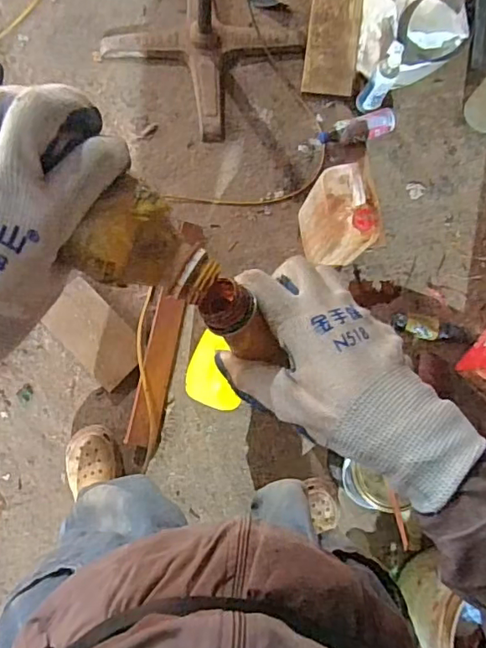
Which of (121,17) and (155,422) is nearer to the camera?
(155,422)

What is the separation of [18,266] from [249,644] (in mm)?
239

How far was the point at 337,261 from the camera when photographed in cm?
125.6

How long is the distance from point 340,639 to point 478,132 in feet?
4.648

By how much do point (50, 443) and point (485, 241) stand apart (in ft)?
3.940

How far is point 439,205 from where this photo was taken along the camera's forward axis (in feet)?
4.693

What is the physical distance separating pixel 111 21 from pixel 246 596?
1515 mm

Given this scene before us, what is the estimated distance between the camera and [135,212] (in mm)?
255

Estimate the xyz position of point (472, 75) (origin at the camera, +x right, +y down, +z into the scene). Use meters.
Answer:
(0.617, -0.669, 1.452)

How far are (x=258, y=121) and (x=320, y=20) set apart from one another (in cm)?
32.9

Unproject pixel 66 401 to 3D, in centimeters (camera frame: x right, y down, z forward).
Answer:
(-41.7, 18.2, 126.2)

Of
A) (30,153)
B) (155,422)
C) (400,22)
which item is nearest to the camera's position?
(30,153)

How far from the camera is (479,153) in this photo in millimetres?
1443

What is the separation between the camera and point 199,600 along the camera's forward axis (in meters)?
0.372

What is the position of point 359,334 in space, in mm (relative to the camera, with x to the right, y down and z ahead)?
(64, 6, 300)

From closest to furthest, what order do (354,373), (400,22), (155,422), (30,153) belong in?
(30,153)
(354,373)
(155,422)
(400,22)

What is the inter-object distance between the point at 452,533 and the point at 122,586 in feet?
0.778

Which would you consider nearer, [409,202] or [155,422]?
[155,422]

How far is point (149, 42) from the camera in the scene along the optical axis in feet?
4.649

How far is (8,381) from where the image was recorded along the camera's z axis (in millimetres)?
1260

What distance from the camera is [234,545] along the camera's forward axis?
40.0cm

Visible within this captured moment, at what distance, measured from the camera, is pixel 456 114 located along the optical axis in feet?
4.753

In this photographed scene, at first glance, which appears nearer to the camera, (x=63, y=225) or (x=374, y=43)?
(x=63, y=225)
